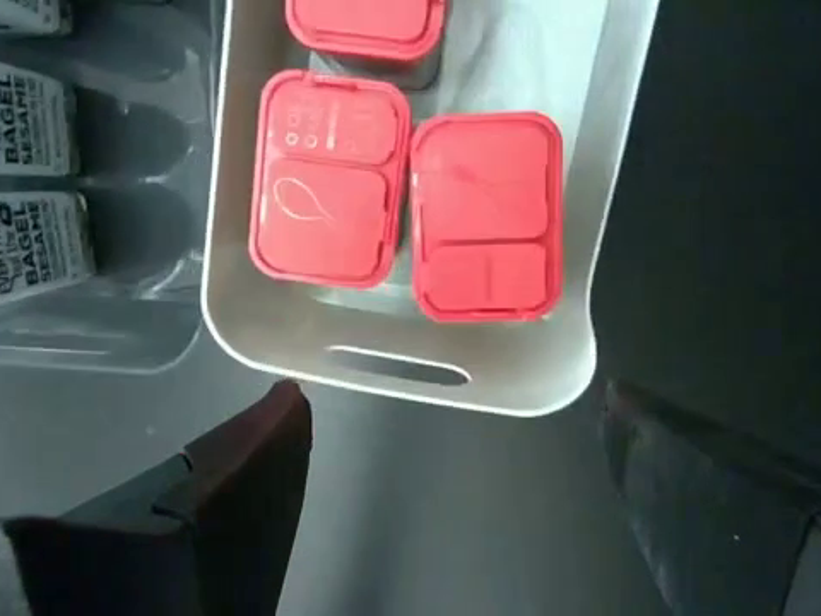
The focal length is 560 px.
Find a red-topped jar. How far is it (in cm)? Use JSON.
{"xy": [373, 36], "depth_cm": 16.2}
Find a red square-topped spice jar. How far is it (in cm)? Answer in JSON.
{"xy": [488, 154], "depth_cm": 17.5}
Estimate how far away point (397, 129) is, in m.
0.170
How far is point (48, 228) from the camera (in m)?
0.237
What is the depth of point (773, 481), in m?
0.066
